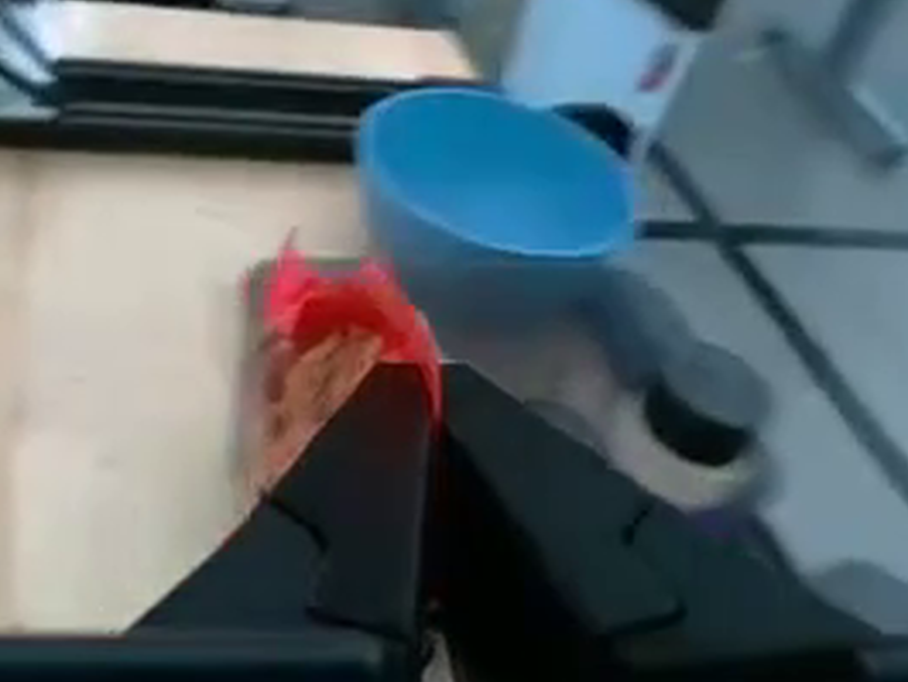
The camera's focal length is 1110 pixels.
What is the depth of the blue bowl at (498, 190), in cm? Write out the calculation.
Real size ≈ 14.4 cm
Edge pixels: (364, 207), (635, 207)
Apparent size = 635 − 364 = 271 px
Depth = focal length × real size ÷ apparent size = 1110 × 14.4 ÷ 271 = 59.0 cm
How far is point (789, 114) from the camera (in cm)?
287.5
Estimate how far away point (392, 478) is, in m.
0.077
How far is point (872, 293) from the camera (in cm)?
226.2
